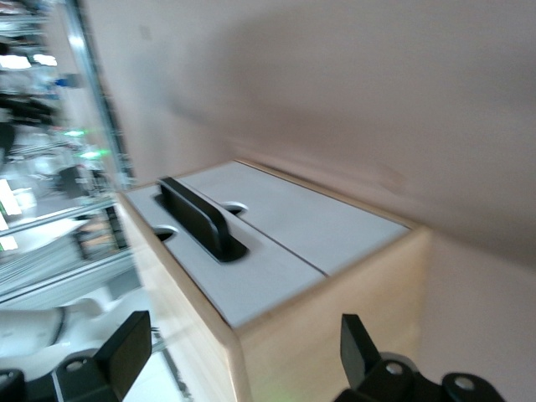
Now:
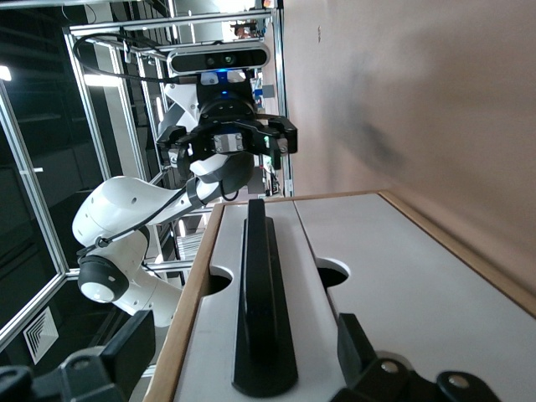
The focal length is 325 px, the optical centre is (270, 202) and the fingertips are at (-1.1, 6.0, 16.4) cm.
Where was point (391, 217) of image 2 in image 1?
[252, 172]
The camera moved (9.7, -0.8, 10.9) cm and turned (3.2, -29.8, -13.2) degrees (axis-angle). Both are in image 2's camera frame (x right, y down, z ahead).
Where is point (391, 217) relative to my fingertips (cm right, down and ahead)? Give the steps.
Match in image 1: (252, 172)
Lens distortion: small
Corrected for the turn = (252, 172) rotated by (-3.2, 29.8, 13.2) degrees = (438, 206)
Shift in x = 438 - 391 = 47 px
Pixels from centre = 438 - 270 = 168 px
Depth = (focal length * move right - pixels from centre * move ahead) / shift = (325 * 9.7 - 168 * 10.9) / 47 = (3152.5 - 1831.2) / 47 = 1321.3 / 47 = 28.1 cm
Right of the camera = (x - centre x) * depth / focal length = (391 - 270) * 28.1 / 325 = 10.5 cm
Down from the camera = (y - centre y) * depth / focal length = (217 - 202) * 28.1 / 325 = 1.3 cm
Offset = (right, down, depth) - fingertips = (10.5, 1.3, 28.1) - (-1.1, 6.0, 16.4) = (11.6, -4.7, 11.7) cm
Is that point where the fingertips would close? no
